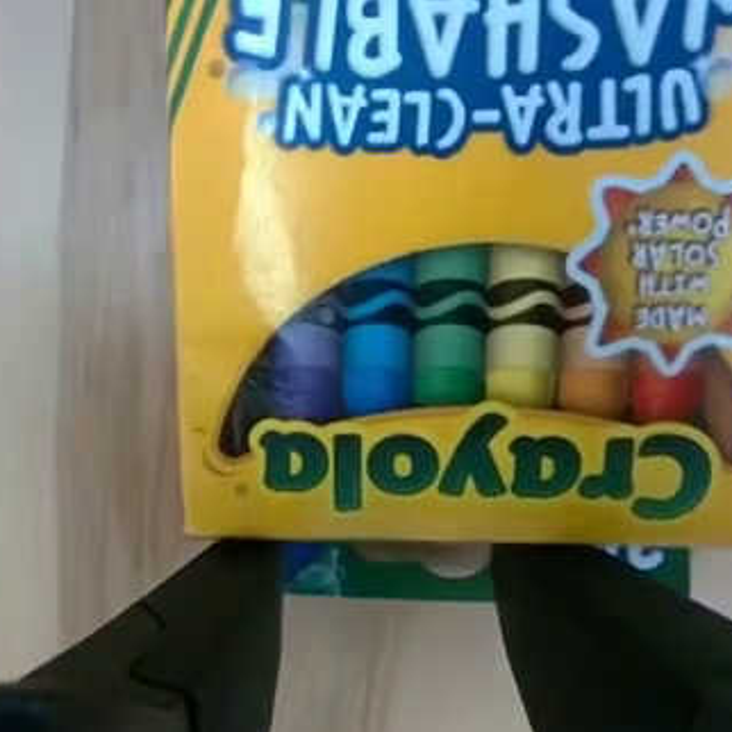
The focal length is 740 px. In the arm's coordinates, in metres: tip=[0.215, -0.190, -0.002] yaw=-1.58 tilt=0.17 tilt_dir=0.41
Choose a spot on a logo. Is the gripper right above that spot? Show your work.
Logo: pixel (487, 464)
Where the gripper would land: (386, 542)
Offset right in the image ≈ 0.010 m
Offset up in the image ≈ 0.018 m
Image right, in the arm's axes = (cos(yaw), sin(yaw)) = (cos(-1.58), sin(-1.58)) = (-0.009, -1.000)
Image up, in the arm's axes = (-sin(yaw), cos(yaw)) = (1.000, -0.009)
Move = offset right · image right + offset up · image up = 0.010 · (-0.009, -1.000) + 0.018 · (1.000, -0.009) = (0.018, -0.010) m
Target = tip + move = (0.215, -0.190) + (0.018, -0.010) = (0.233, -0.200) m
Distance to move = √(0.018² + (-0.010)²) = 0.021 m
Lined up (within 0.02 m)? 0.021 ≥ 0.02, so no
